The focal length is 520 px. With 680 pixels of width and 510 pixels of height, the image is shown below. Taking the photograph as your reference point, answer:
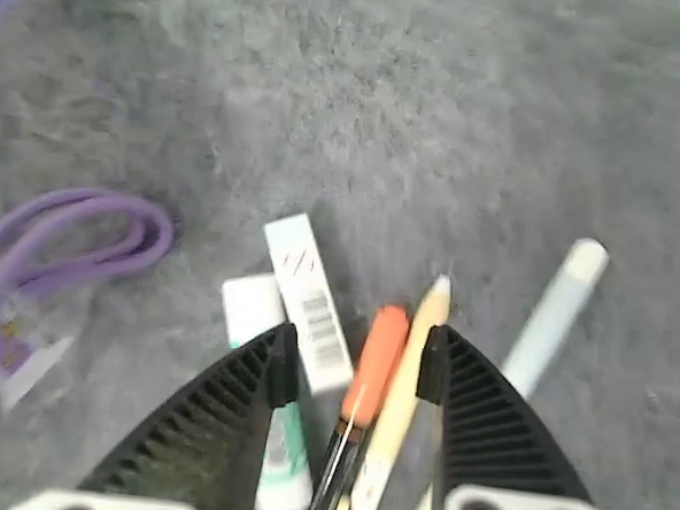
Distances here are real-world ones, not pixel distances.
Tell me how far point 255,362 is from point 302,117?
0.11 m

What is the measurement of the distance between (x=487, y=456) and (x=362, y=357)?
0.10 meters

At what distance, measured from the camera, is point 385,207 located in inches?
7.56

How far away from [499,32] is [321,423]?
15.9 cm

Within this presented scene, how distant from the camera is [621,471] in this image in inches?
7.63

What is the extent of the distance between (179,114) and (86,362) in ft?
0.32

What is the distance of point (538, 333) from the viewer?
189 millimetres

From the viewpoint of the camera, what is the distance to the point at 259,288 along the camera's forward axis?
0.18 metres

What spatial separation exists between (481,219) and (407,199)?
0.03 meters

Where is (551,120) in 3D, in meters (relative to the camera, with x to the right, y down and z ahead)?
(0.079, -0.050, 0.193)

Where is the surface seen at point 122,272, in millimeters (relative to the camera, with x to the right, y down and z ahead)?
(-79, 7, 190)

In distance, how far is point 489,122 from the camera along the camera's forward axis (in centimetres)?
19.3

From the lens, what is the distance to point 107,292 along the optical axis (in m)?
0.19

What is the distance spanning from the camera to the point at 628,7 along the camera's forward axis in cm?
19.4

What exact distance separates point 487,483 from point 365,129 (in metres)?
0.14

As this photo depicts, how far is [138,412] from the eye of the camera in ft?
0.62

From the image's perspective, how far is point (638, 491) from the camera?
0.636 feet

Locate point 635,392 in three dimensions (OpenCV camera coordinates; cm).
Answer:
(11.1, 5.1, 19.4)
